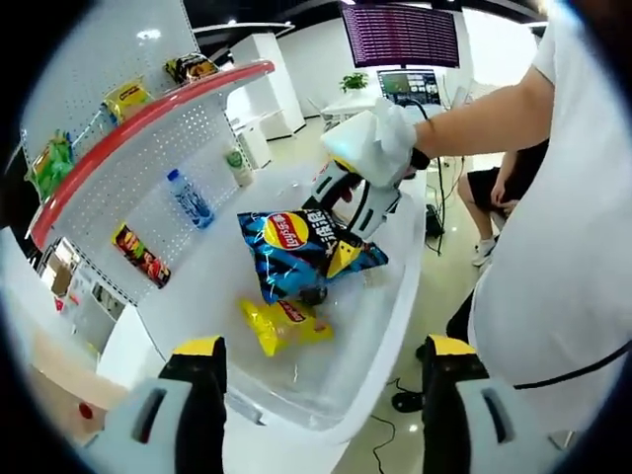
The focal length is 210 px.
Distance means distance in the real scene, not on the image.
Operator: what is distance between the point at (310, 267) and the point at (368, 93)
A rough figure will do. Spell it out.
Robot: Two thousand nine hundred eighty-four millimetres
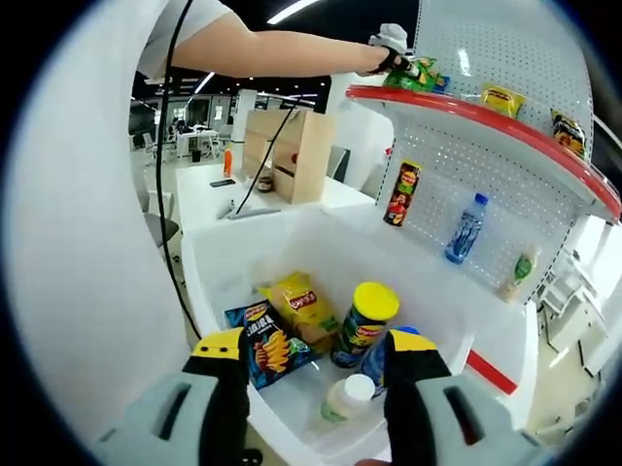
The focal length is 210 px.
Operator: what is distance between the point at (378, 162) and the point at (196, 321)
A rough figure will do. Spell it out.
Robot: Three thousand eighty millimetres
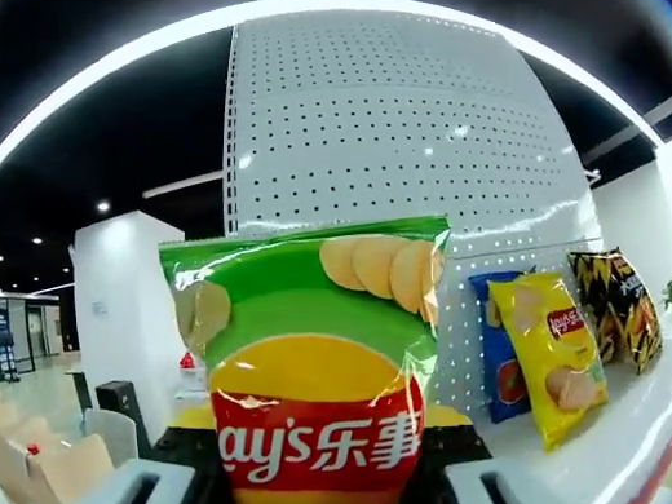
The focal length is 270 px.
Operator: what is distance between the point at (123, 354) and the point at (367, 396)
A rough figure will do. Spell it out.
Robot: Two thousand eight hundred seventy-eight millimetres
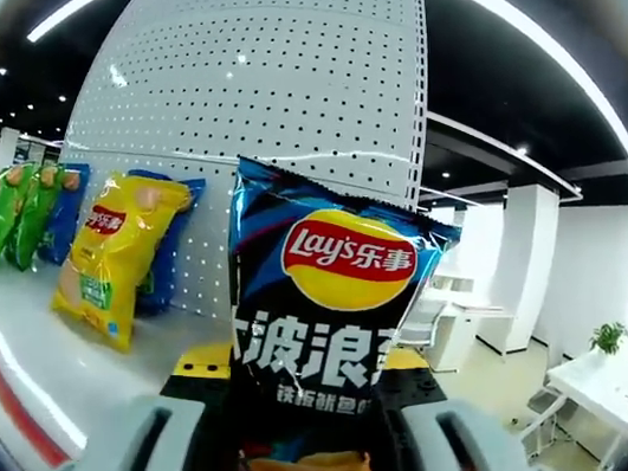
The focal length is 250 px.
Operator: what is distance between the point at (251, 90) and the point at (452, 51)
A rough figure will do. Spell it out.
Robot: Two thousand one hundred sixty millimetres
